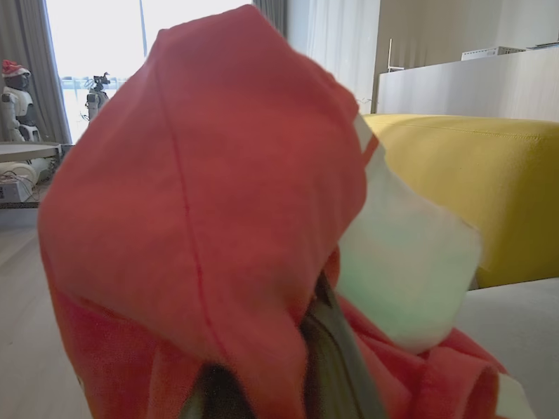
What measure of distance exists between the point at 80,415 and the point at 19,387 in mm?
231

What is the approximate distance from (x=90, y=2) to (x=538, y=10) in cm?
373.8

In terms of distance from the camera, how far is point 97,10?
3.388 m

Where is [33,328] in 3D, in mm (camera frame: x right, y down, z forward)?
(-811, 394, 1154)

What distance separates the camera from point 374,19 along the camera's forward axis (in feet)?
6.582

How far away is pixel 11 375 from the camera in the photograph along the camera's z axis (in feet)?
3.115

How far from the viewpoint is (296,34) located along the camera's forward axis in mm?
3471

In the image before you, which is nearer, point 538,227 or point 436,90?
point 538,227

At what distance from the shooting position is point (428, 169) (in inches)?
41.38

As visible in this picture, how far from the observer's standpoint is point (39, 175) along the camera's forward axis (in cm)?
313.0

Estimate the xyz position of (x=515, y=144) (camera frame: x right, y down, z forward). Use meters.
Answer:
(0.544, -0.149, 0.798)

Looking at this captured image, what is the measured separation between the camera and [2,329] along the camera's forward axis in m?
1.148

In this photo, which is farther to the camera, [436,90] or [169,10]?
[169,10]

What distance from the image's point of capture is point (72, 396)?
88.3 centimetres

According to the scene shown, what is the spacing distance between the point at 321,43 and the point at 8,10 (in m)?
2.770

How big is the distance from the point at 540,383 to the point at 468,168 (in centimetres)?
59.2

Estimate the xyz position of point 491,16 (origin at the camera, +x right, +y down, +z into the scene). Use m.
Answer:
(0.974, -0.889, 1.562)

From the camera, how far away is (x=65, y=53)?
3383 millimetres

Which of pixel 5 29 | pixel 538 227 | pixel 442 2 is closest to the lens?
pixel 538 227

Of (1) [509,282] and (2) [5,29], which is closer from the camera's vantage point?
(1) [509,282]

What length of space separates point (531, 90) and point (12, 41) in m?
3.896

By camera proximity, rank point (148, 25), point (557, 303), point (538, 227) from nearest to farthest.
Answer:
point (557, 303) → point (538, 227) → point (148, 25)

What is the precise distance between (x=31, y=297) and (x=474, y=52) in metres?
2.037
